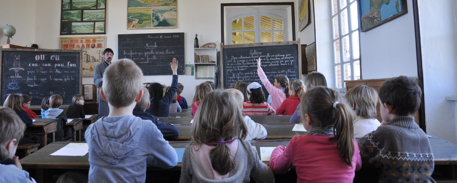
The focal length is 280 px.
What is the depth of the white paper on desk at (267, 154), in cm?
127.1
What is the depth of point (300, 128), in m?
1.799
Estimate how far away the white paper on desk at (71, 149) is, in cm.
133.5
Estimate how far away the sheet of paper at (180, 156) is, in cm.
127.3
